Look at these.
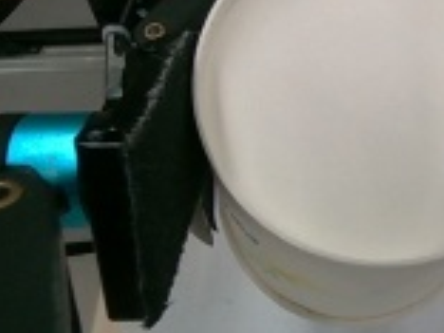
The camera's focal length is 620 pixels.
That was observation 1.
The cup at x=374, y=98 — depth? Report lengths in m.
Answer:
0.093 m.
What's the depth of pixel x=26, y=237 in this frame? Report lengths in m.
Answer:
0.069 m.
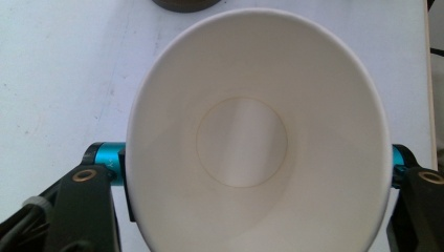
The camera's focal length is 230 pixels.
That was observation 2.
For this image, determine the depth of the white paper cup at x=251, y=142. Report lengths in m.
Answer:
0.113 m.
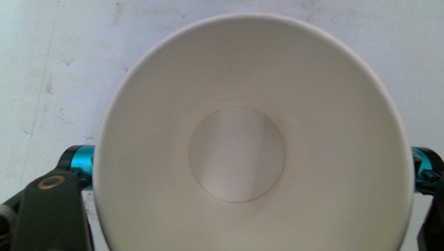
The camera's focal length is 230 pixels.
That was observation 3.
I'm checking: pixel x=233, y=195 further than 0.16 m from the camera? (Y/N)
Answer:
N.
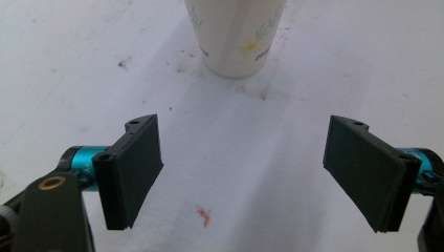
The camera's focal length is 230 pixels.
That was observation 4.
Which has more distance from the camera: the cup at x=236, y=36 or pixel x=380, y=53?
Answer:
Pixel x=380, y=53.
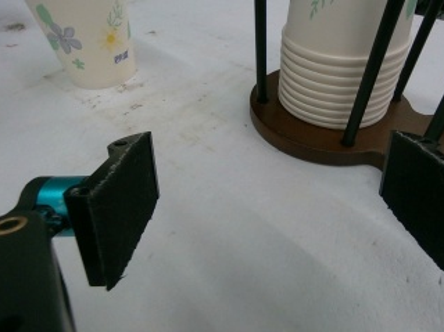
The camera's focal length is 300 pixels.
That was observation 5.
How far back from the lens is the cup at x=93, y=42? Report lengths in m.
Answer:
0.219 m.
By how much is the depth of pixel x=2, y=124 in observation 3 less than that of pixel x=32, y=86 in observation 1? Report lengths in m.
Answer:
1.490 m.
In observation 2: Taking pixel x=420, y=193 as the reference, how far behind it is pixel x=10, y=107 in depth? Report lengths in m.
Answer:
0.167 m.
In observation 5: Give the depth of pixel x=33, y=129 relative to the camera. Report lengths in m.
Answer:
0.210 m.
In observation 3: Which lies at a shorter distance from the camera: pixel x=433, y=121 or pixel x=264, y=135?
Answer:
Pixel x=264, y=135.
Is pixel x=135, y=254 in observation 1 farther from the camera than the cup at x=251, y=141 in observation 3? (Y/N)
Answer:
N.
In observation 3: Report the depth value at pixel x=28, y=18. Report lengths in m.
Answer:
0.141 m.
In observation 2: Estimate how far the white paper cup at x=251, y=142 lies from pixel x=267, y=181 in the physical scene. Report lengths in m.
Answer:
0.021 m.
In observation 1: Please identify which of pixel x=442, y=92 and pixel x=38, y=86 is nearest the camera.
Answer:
Pixel x=442, y=92.
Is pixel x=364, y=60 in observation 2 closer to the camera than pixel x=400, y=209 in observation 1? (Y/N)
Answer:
N.
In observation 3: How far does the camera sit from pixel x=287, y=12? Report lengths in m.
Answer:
0.139 m.
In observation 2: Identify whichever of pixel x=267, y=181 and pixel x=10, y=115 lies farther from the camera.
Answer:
Pixel x=10, y=115.
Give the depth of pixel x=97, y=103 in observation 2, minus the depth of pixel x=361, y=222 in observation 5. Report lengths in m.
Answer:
0.084 m.
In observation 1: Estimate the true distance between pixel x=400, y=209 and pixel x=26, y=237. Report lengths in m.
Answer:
0.049 m.
